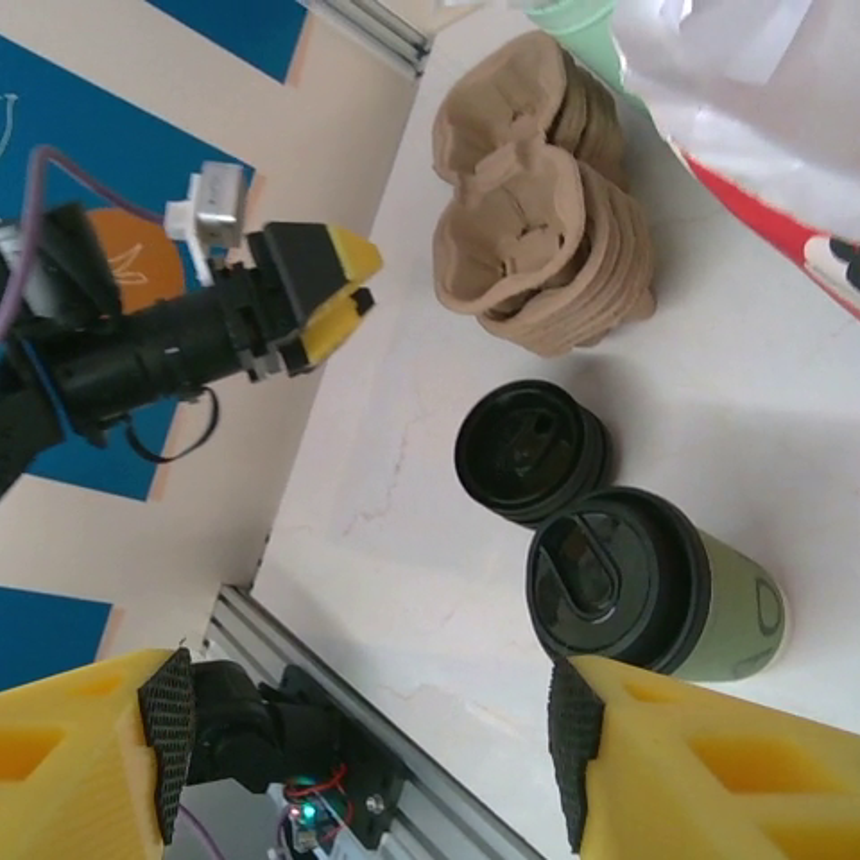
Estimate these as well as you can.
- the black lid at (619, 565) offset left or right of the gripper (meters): right by 0.105
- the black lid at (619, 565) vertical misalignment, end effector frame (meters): down by 0.111
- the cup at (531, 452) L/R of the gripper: right
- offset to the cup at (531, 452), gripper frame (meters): right by 0.105 / down by 0.147 / forward by 0.335
